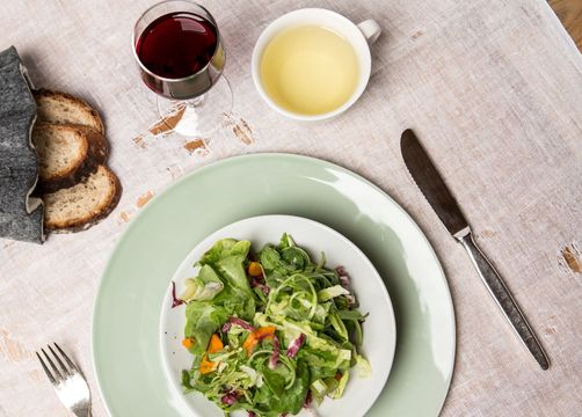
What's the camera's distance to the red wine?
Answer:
approximately 29.9 inches
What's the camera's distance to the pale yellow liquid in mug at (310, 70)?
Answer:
approximately 30.9 inches
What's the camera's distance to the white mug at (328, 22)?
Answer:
approximately 30.6 inches
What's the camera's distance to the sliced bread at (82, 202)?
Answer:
approximately 31.5 inches
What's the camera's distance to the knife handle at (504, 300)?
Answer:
approximately 30.7 inches
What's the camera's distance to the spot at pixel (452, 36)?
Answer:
approximately 31.5 inches
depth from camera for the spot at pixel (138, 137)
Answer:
approximately 31.8 inches
